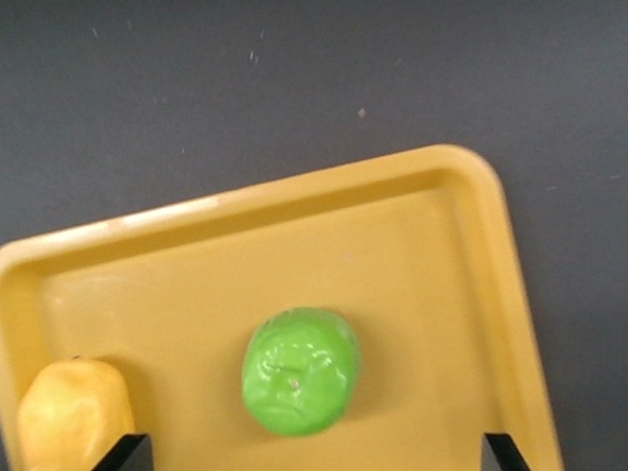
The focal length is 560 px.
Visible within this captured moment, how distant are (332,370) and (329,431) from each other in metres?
0.09

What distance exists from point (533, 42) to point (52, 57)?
311mm

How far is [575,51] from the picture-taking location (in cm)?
35.7

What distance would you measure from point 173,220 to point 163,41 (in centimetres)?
12.1

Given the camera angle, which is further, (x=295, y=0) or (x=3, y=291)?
(x=295, y=0)

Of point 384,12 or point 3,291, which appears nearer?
point 3,291

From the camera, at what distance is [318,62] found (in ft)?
1.20

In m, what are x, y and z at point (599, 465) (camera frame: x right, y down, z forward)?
(0.188, 0.152, 0.351)

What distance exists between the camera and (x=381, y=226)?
0.36 meters

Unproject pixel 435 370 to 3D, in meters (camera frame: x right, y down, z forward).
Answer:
(0.078, 0.087, 0.355)

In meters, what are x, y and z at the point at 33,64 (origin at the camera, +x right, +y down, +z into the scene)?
(-0.180, -0.110, 0.372)

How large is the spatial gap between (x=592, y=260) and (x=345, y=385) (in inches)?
7.40

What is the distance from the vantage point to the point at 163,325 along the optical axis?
0.36 metres

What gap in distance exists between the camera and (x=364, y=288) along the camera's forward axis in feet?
1.18

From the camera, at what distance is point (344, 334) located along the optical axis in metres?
0.31

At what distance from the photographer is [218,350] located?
1.187 ft

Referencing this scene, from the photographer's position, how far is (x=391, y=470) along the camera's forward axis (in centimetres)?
35.5

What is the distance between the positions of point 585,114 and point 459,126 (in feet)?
0.27

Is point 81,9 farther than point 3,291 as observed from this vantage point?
Yes

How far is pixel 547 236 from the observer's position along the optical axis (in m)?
0.36

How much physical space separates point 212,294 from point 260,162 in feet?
0.30
